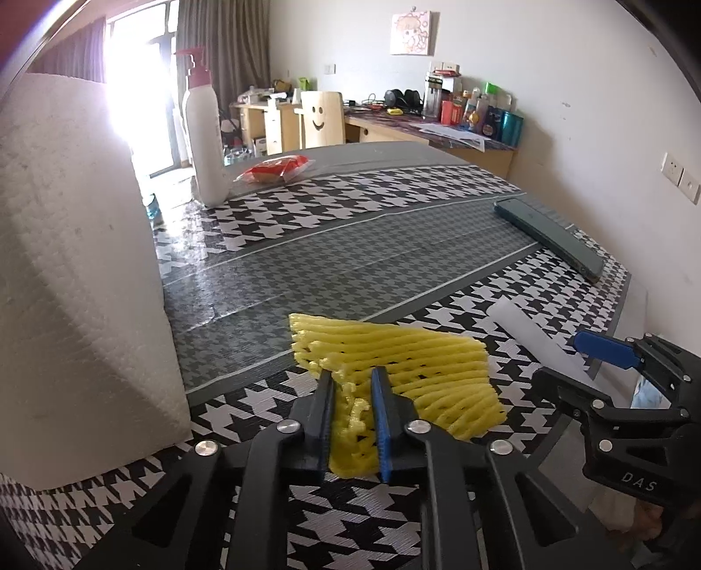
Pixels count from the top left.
[request] Can you tell how far the strip at (539, 338) is from the camera (centimeters)? No need to be exact.
[reply] Roughly 15cm.
[request] Depth estimate for the white pump bottle at (204, 127), please. (in centimeters) No need to be exact.
[reply] It's roughly 20cm from the lens.
[request] Checking: how far is the red packet at (276, 169) from my camera right now (centimeters)? No need to be exact.
[reply] 30cm.
[request] How much larger is the depth of the houndstooth tablecloth at (351, 211) than that of the surface at (492, 302) (centimeters)? No need to be exact.
[reply] Around 8cm, I think.
[request] From the camera, how far is the surface at (547, 232) (centimeters)? No need to be exact.
[reply] Its depth is about 25cm.
